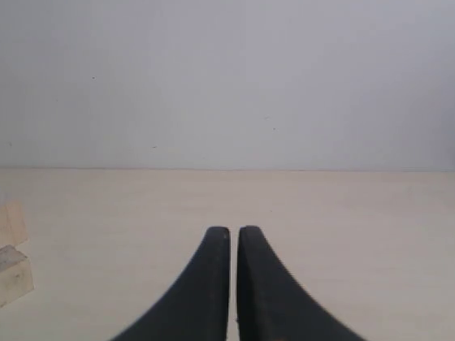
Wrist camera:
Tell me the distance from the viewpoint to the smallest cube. Roughly 400mm
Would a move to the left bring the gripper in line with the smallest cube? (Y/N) Y
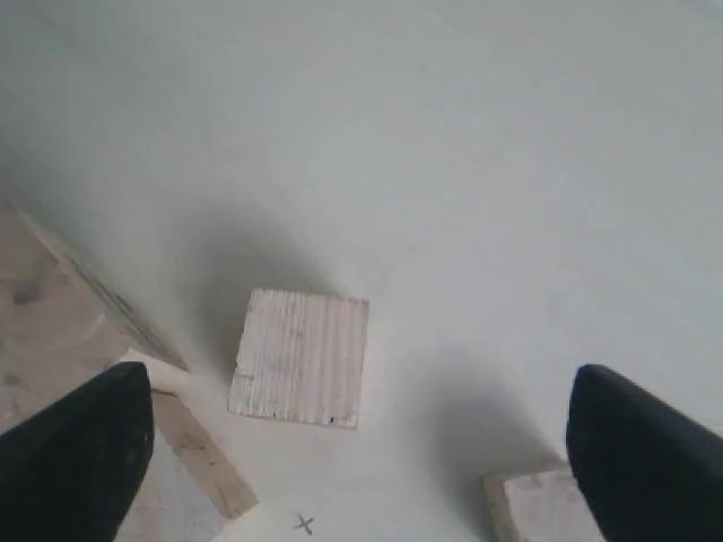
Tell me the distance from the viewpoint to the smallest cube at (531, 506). Roughly 211mm
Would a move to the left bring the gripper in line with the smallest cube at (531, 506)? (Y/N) N
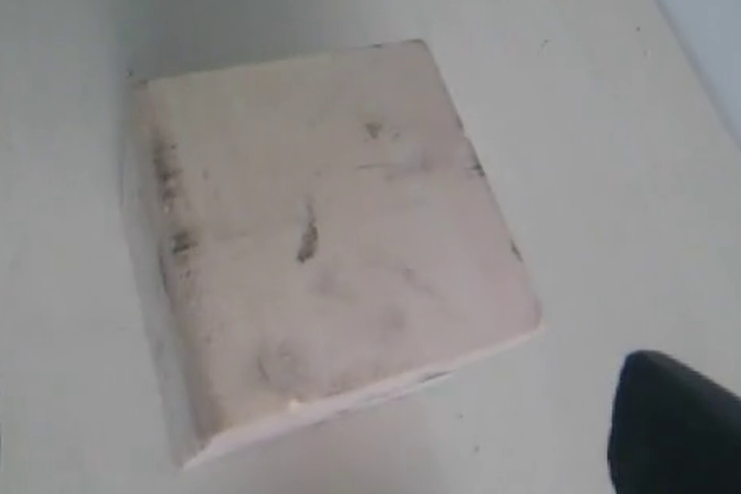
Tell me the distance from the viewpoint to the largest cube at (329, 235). Roughly 166mm
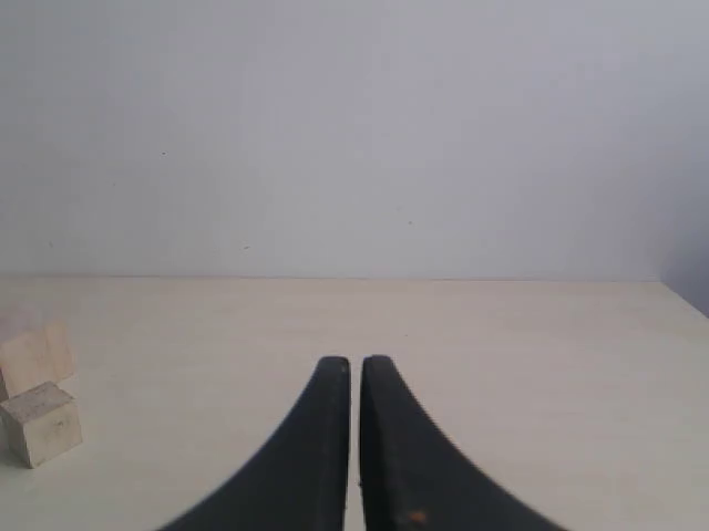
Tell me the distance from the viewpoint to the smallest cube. Roughly 399mm
